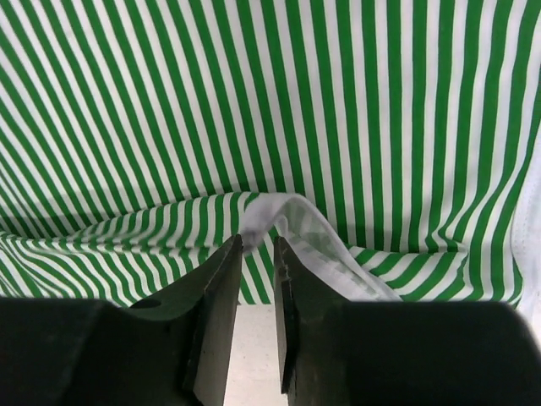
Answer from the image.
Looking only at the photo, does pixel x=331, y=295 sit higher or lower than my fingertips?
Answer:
lower
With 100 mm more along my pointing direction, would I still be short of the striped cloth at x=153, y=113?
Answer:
no
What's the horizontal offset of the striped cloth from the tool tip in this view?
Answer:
52 mm left
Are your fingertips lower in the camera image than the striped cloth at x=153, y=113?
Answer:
yes
